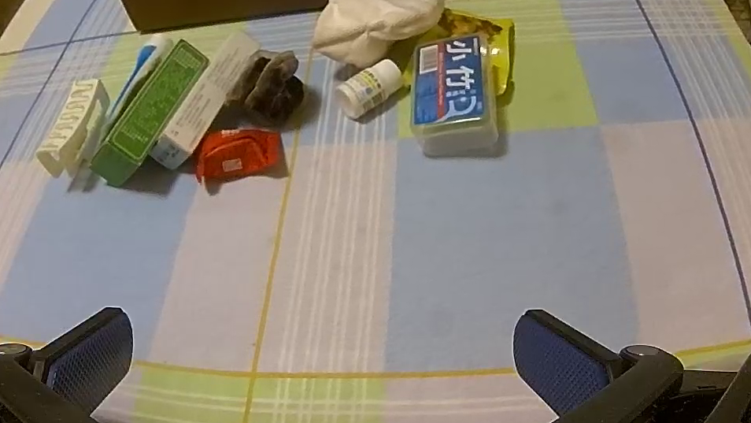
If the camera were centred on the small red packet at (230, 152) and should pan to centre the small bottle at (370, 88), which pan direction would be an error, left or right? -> Left.
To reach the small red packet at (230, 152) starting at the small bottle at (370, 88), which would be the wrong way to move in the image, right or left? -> Right.
